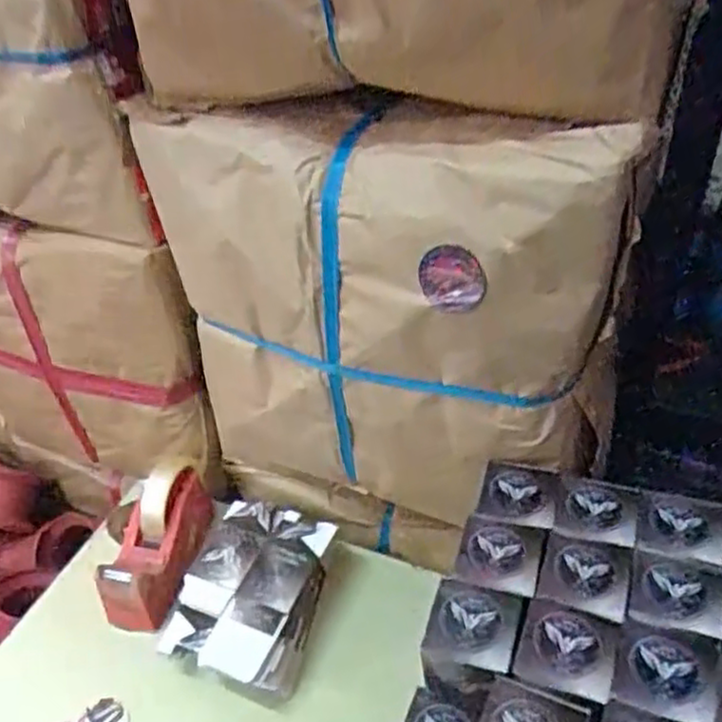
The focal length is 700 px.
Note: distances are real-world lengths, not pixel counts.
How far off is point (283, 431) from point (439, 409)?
19.1 cm

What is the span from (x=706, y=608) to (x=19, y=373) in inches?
29.65

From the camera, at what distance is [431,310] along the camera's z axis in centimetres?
50.7

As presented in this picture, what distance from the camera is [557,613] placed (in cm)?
48.5

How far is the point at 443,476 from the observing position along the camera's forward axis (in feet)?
2.055

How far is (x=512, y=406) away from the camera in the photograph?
559 mm

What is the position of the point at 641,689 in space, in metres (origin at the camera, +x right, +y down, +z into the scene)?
(0.175, 0.205, 0.443)

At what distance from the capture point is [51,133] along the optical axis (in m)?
0.591

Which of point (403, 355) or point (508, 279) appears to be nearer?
point (508, 279)

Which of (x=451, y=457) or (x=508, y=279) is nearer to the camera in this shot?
(x=508, y=279)

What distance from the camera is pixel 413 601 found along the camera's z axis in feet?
2.335

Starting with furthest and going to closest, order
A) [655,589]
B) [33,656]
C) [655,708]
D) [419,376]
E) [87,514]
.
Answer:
1. [87,514]
2. [33,656]
3. [419,376]
4. [655,589]
5. [655,708]

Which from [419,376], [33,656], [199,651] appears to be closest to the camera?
[419,376]

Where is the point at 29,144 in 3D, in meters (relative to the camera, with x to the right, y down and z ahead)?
(-0.291, -0.190, 0.614)

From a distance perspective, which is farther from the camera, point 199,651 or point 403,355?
point 199,651

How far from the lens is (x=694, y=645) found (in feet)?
1.517

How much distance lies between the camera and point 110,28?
0.671m

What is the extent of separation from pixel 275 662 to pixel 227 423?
241mm

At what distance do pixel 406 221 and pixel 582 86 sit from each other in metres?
0.138

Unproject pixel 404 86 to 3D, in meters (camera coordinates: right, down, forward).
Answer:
(0.030, -0.188, 0.483)

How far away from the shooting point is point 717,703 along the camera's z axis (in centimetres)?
43.4

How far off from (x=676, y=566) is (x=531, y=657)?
13.2 centimetres

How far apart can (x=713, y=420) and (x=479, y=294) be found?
1.415 ft
